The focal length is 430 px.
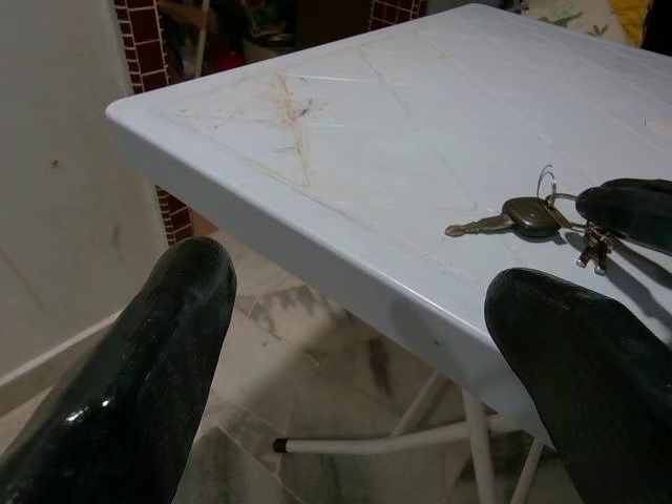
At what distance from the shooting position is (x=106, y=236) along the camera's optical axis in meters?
0.829

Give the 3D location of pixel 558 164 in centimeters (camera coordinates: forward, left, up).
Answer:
(33.7, -17.6, 6.9)

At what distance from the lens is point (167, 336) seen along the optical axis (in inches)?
2.53

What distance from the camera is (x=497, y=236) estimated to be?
0.254m

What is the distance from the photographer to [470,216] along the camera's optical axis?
0.877ft

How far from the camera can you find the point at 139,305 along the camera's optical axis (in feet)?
0.227

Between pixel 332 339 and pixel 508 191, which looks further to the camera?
pixel 332 339

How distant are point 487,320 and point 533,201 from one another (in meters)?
0.189

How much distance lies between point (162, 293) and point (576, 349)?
0.071m

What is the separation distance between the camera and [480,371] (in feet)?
0.668

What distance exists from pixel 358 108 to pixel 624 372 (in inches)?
13.59

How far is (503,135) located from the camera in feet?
1.203

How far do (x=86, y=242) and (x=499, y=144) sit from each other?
765mm

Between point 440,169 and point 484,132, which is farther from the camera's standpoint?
point 484,132

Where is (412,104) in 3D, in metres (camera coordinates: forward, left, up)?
(0.397, -0.070, 0.137)

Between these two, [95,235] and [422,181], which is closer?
[422,181]

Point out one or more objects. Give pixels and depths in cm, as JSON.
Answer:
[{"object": "keys", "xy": [525, 215], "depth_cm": 25.6}]

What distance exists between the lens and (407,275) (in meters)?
0.221
